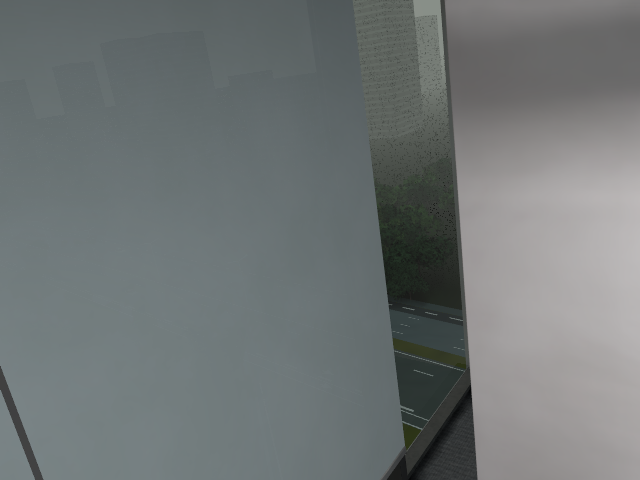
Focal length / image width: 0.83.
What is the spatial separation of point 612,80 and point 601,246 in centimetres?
33.0

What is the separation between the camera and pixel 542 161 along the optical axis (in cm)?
111.9

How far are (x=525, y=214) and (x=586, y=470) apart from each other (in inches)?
25.75

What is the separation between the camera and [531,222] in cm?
117.5

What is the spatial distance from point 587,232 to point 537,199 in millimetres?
119

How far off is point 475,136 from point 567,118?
0.19 metres

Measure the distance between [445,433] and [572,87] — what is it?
103.38 inches

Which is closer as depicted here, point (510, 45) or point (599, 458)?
point (510, 45)

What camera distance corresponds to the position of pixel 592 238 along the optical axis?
1113mm

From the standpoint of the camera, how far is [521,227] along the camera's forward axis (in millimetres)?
1192

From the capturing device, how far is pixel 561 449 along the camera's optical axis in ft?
4.34

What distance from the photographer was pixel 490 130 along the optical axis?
3.805ft

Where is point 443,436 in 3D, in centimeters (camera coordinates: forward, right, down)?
(319.3, 73.1, 116.4)

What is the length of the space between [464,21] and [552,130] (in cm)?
28.8

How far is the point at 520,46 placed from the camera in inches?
42.10

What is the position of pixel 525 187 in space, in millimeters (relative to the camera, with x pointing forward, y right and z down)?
(1157, 441, -113)

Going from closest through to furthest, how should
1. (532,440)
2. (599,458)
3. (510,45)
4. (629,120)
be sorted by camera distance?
(629,120) → (510,45) → (599,458) → (532,440)

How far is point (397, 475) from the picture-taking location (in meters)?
2.67

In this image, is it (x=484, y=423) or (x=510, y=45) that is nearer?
(x=510, y=45)

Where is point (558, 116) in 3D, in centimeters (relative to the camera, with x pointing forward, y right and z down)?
(107.2, 47.4, -24.6)

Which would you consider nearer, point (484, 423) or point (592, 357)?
point (592, 357)

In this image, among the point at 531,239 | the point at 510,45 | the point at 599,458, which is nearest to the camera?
the point at 510,45

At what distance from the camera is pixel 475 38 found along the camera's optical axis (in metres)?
1.11
